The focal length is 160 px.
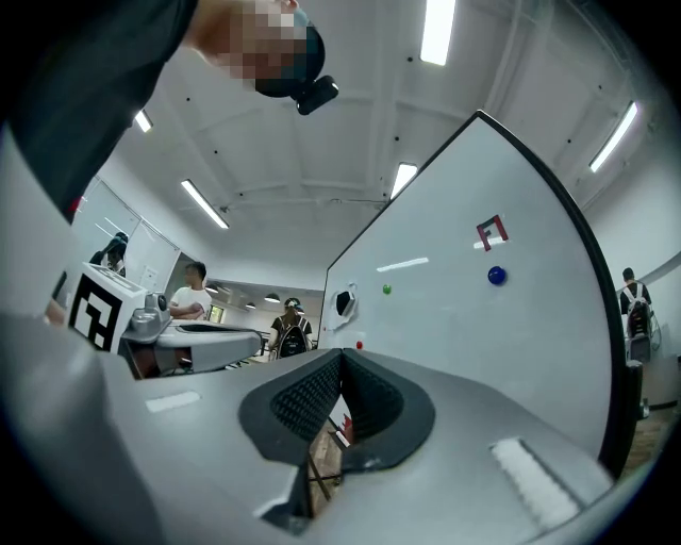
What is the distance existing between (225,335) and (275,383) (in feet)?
0.37

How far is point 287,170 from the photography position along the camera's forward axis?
2.55 metres

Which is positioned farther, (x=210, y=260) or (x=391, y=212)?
(x=210, y=260)

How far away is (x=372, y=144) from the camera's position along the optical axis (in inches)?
78.13

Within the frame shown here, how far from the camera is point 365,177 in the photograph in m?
2.58

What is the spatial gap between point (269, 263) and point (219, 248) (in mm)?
1727

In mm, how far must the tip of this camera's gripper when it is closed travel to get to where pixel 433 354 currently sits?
282

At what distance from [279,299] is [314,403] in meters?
5.31

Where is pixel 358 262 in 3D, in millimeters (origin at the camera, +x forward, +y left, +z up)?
(747, -66, 29)

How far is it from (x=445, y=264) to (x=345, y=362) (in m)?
0.32

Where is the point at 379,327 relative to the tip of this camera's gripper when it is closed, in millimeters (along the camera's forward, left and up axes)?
(364, -116, -128)

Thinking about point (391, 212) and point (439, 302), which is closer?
point (439, 302)

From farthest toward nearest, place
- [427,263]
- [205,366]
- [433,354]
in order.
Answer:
[427,263]
[433,354]
[205,366]

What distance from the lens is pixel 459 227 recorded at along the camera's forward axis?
297 millimetres

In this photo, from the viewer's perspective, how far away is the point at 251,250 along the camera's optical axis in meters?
3.88

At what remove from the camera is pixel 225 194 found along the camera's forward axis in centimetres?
281.4

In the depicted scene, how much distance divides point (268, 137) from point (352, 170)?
1478 mm

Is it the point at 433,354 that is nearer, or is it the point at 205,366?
the point at 205,366

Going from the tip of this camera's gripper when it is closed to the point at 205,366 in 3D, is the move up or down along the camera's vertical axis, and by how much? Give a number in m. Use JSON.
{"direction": "down", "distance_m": 0.035}

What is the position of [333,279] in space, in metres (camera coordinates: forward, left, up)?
(1.033, 0.067, -0.071)

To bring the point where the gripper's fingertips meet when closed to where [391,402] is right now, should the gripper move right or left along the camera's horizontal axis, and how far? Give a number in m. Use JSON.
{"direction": "right", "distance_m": 0.027}

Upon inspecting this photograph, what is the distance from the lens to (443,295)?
11.81 inches

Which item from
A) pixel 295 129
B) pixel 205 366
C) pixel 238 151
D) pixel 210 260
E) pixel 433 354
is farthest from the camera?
pixel 210 260

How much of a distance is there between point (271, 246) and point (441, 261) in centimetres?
420.0

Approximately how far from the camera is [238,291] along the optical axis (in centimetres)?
530.2

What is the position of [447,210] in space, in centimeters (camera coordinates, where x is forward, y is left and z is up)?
(33.3, -24.7, 13.9)

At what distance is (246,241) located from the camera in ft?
13.00
